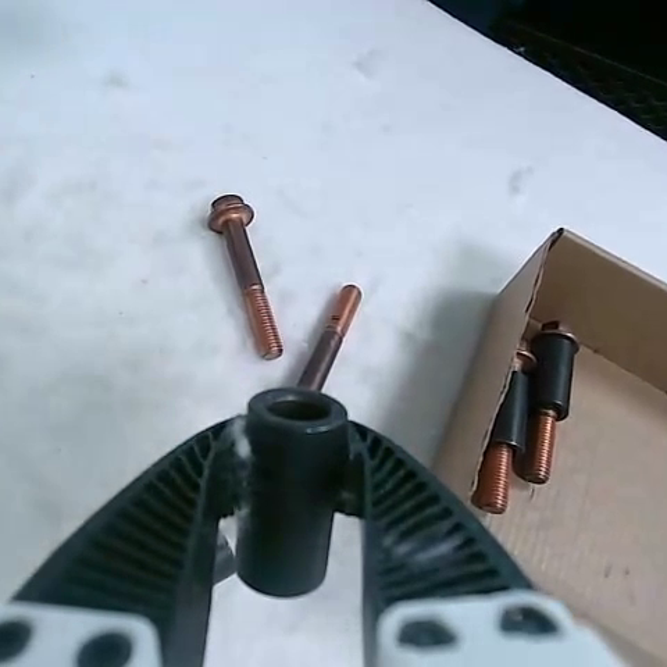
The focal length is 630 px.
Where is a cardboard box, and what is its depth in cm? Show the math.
Location: (634, 534)
Edges: (591, 245), (591, 621)
Apparent size = 621 - 245 = 376 px
True size ~ 14.7 cm
Distance from the camera = focal length * true size / apparent size = 630 * 14.7 / 376 = 24.6 cm
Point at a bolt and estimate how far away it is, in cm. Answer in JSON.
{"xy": [229, 214], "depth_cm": 27.0}
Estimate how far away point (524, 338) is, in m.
0.289
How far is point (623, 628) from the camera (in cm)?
23.4
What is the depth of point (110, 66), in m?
0.315
